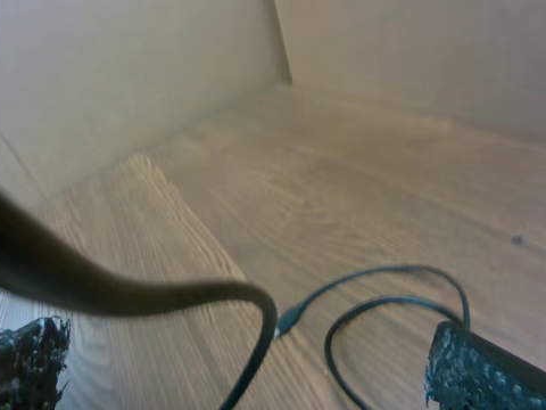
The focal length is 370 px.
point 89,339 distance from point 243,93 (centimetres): 66.4
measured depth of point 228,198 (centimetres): 54.4
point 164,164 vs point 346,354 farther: point 164,164
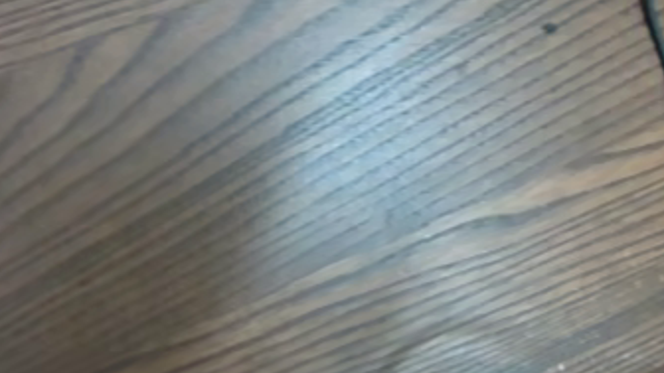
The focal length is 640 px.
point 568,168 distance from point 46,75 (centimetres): 22.0
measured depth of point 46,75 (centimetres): 26.7
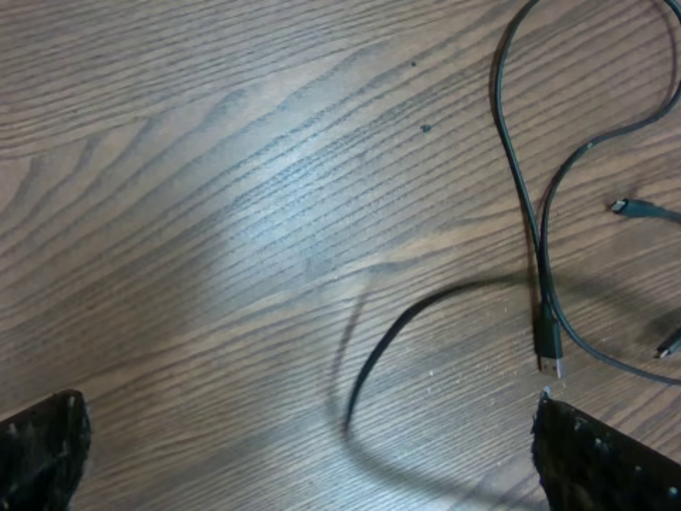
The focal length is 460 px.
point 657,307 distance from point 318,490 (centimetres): 26.8
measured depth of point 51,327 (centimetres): 24.3
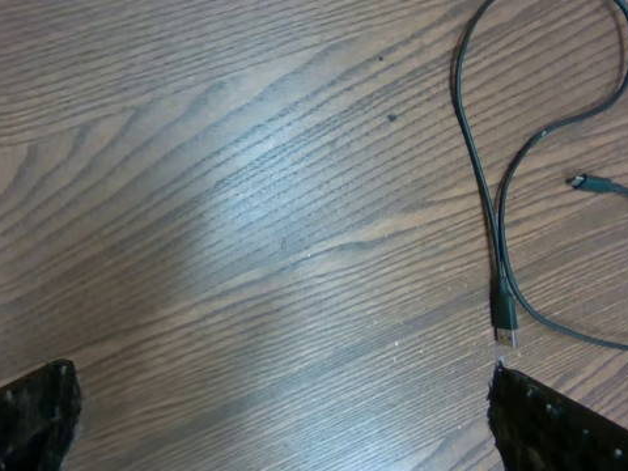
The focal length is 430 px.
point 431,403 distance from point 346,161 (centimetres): 18.0
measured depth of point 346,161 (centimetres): 28.5
